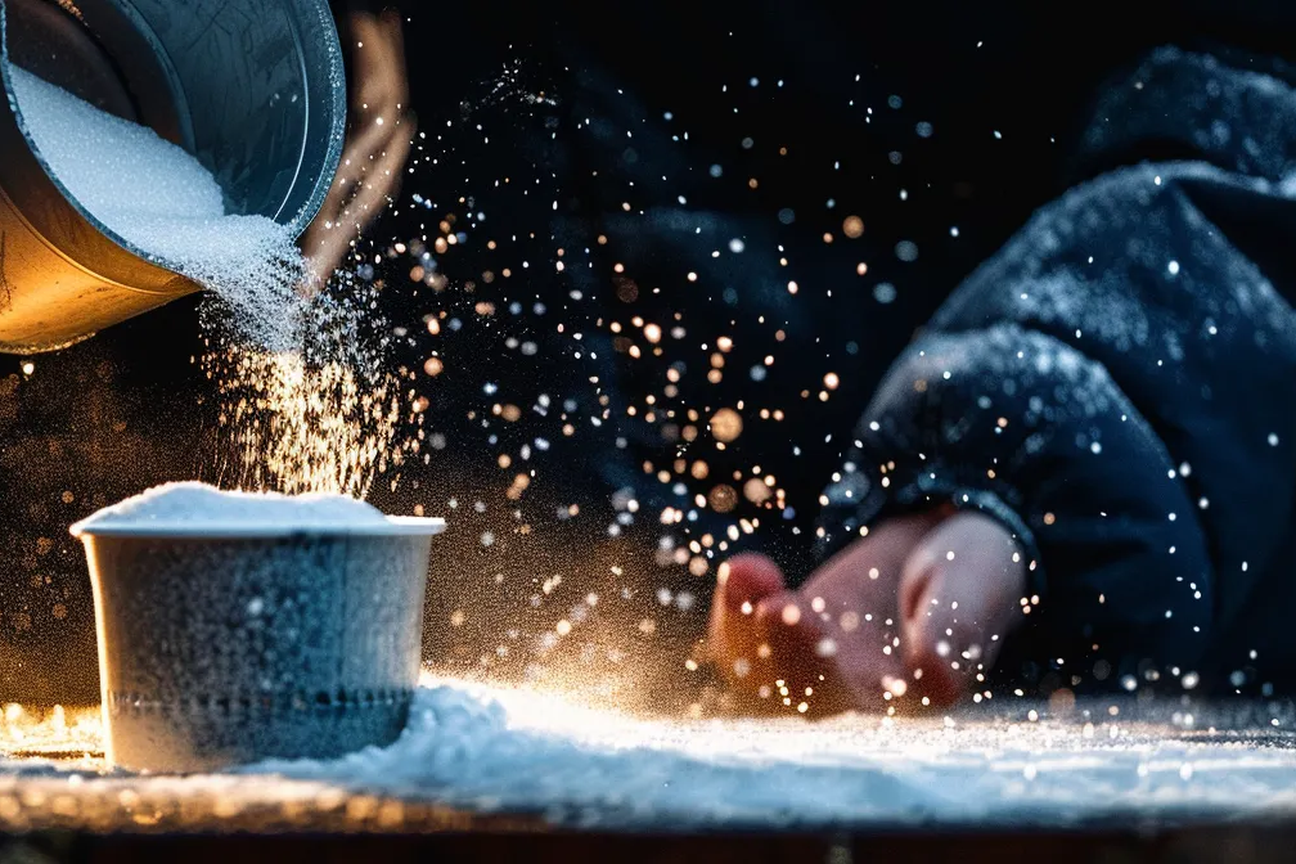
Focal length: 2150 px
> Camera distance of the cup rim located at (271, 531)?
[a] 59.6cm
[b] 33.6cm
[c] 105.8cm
[a]
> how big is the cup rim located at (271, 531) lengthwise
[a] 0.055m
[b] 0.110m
[b]
